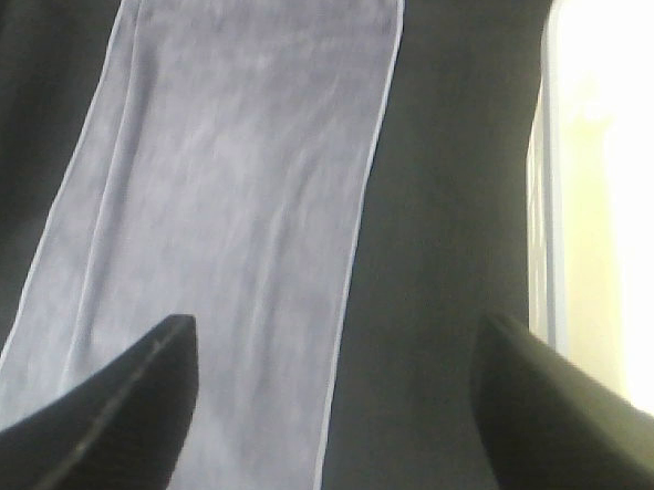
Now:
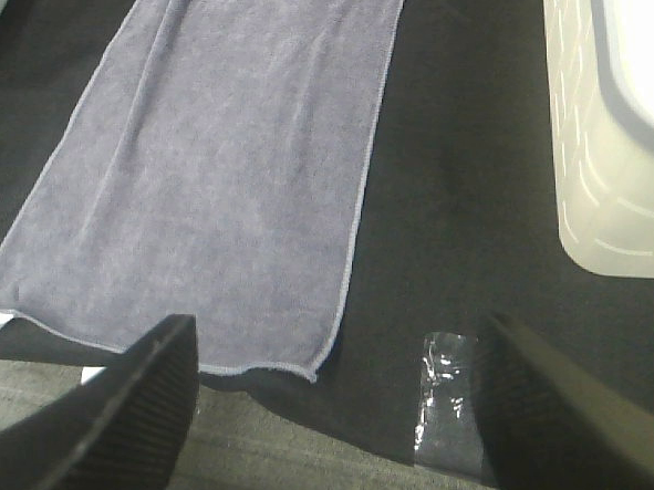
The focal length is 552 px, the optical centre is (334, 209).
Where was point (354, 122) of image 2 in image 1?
[319, 323]
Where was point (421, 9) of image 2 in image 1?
[391, 177]
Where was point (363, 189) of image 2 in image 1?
[329, 410]
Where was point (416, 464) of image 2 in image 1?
out of view
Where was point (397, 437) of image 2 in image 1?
out of view
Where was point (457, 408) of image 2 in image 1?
out of view
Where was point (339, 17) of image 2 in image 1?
[301, 181]
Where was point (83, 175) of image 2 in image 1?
[40, 373]
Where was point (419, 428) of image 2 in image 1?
out of view
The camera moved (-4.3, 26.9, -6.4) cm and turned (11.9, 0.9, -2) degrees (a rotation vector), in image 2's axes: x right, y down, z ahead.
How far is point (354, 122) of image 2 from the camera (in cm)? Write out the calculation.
Match in image 1: (319, 323)
Lens distortion: small
With the camera's turn undone = (319, 323) rotated by (-11.9, -0.9, 2) degrees = (303, 449)
Parallax in y = 449 − 122 = 327 px
Pixels from centre = 449 − 209 = 240 px
Depth = (focal length × move down − pixels from centre × move ahead) ÷ parallax = (552 × 26.9 − 240 × (-6.4)) ÷ 327 = (14848.8 − (-1536)) ÷ 327 = 16384.8 ÷ 327 = 50.1 cm
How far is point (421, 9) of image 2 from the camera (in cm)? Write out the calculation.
Match in image 1: (391, 177)
Lens distortion: small
With the camera's turn undone = (391, 177) rotated by (-11.9, -0.9, 2) degrees = (382, 294)
Parallax in y = 294 − 9 = 285 px
Pixels from centre = 294 − 209 = 85 px
Depth = (focal length × move down − pixels from centre × move ahead) ÷ parallax = (552 × 26.9 − 85 × (-6.4)) ÷ 285 = (14848.8 − (-544)) ÷ 285 = 15392.8 ÷ 285 = 54.0 cm
